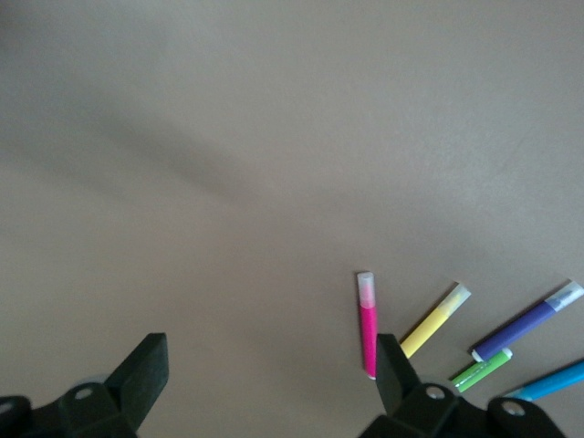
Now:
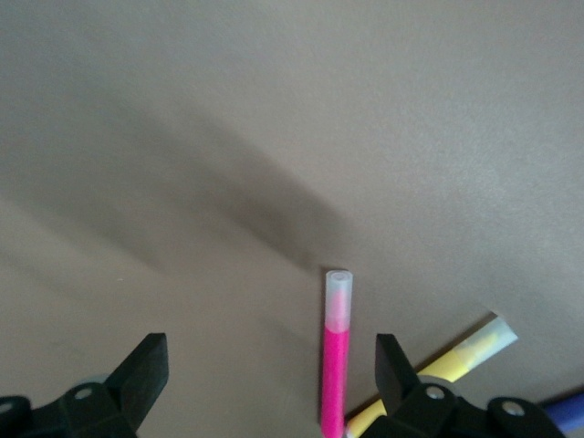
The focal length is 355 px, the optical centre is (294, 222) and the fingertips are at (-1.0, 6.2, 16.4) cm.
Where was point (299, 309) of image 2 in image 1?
[344, 298]
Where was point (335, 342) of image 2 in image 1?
[368, 314]
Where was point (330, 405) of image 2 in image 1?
[370, 352]
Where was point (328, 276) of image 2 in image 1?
[359, 276]
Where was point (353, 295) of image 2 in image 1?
[375, 285]
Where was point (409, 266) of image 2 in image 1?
[404, 264]
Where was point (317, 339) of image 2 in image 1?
[356, 312]
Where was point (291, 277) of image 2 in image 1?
[337, 280]
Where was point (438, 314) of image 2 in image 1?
[425, 288]
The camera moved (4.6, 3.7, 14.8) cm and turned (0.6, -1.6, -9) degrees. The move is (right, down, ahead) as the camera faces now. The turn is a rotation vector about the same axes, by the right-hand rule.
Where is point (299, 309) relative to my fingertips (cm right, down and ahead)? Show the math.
Match in image 1: (344, 298)
Lens distortion: small
Without the rotation = (344, 298) rotated by (-0.6, 1.6, 9) degrees = (341, 310)
Parallax in x = 341 - 299 = 42 px
Pixels from centre = 341 - 294 = 47 px
Depth = (focal length * move right - pixels from centre * move ahead) / parallax = (355 * 4.6 - 47 * 14.8) / 42 = (1633 - 695.6) / 42 = 937.4 / 42 = 22.3 cm
Right of the camera = (x - centre x) * depth / focal length = (299 - 294) * 22.3 / 355 = 0.3 cm
Down from the camera = (y - centre y) * depth / focal length = (309 - 222) * 22.3 / 355 = 5.5 cm
Offset = (right, down, depth) - fingertips = (0.3, 5.5, 22.3) - (-1.0, 6.2, 16.4) = (1.3, -0.7, 5.9) cm
If I closed now, would that point be between the fingertips? no
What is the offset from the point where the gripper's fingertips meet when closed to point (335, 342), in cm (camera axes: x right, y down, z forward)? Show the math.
Match in image 1: (368, 314)
Lens distortion: small
Without the rotation = (368, 314) rotated by (-0.6, 1.6, 9) degrees = (363, 330)
Parallax in x = 363 - 335 = 28 px
Pixels from centre = 363 - 294 = 69 px
Depth = (focal length * move right - pixels from centre * move ahead) / parallax = (355 * 4.6 - 69 * 14.8) / 28 = (1633 - 1021.2) / 28 = 611.8 / 28 = 21.8 cm
Right of the camera = (x - centre x) * depth / focal length = (335 - 294) * 21.8 / 355 = 2.5 cm
Down from the camera = (y - centre y) * depth / focal length = (342 - 222) * 21.8 / 355 = 7.4 cm
Offset = (right, down, depth) - fingertips = (2.5, 7.4, 21.8) - (-1.0, 6.2, 16.4) = (3.5, 1.2, 5.4) cm
If I closed now, would that point be between the fingertips? no
